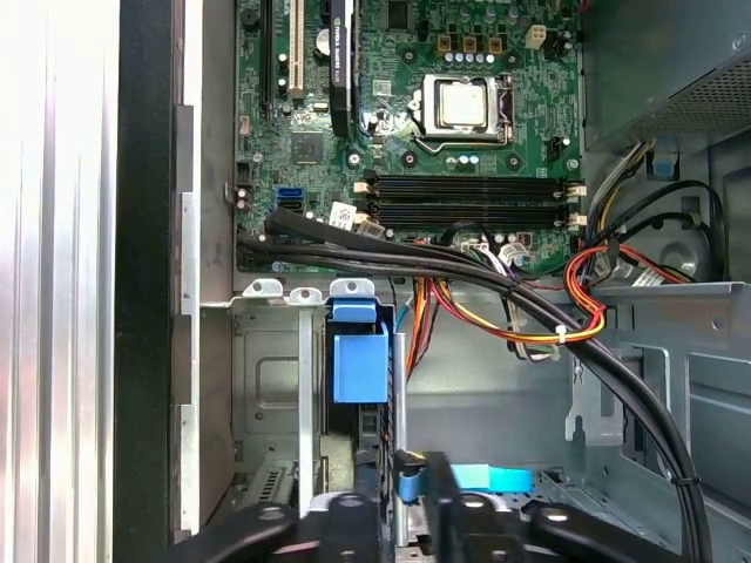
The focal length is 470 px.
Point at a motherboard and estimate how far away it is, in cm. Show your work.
Pixel: (397, 120)
Opposite edges: (237, 136), (579, 136)
Size in pixels = 579 − 237 = 342 px
Physical size ≈ 24.4 cm
Depth = focal length × physical size / size in pixels = 470 × 24.4 / 342 = 33.5 cm
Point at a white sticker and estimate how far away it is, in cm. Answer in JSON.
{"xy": [343, 214], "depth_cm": 25.3}
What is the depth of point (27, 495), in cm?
32.0
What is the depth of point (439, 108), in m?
0.326
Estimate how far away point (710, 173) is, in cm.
35.1
